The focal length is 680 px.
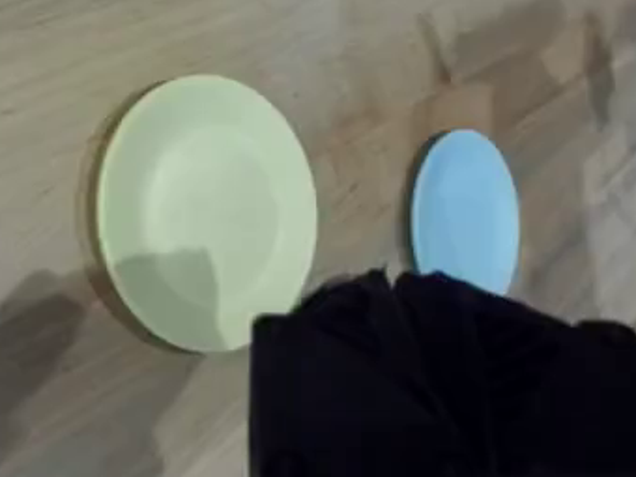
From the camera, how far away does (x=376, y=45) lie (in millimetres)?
373

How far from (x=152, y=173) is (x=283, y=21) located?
0.107 meters

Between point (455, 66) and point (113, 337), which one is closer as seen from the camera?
point (113, 337)

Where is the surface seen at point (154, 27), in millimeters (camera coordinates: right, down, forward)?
(-66, -85, 268)

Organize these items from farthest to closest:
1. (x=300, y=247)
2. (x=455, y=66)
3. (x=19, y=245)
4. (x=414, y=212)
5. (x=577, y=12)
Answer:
(x=577, y=12) > (x=455, y=66) > (x=414, y=212) > (x=300, y=247) > (x=19, y=245)

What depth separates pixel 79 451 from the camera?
0.239m

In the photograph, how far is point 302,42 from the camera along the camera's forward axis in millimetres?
330

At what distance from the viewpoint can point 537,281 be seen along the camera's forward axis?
501mm

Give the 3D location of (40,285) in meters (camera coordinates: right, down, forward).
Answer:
(-0.097, 0.016, 0.230)

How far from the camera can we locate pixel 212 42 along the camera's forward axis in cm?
29.0

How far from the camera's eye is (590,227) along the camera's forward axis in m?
0.566

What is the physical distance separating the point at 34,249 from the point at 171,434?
3.70 inches

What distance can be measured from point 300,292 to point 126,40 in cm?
13.7

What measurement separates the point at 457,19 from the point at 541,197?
0.148 m

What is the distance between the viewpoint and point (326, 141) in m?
0.342

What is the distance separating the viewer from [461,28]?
0.434 metres

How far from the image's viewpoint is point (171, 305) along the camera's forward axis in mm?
269

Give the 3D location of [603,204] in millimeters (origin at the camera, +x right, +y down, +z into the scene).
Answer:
(229, -27, 585)

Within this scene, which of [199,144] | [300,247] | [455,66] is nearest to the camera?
[199,144]

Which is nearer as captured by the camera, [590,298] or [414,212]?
[414,212]

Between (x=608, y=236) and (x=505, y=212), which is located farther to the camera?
(x=608, y=236)

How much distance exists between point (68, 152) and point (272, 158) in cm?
10.0

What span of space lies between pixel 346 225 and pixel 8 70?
18.3cm
